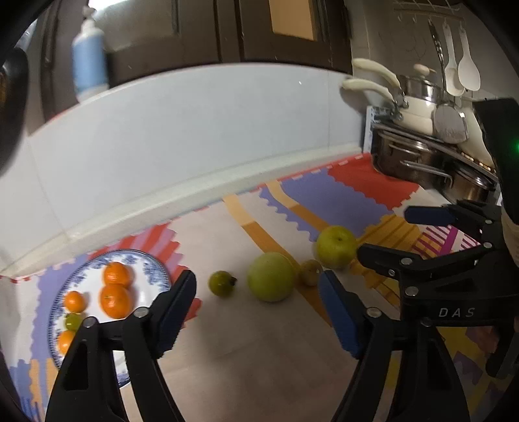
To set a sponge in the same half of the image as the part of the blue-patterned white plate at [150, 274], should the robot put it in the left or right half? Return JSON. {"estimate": "left"}
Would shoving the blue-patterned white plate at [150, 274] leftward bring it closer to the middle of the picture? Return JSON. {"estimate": "no"}
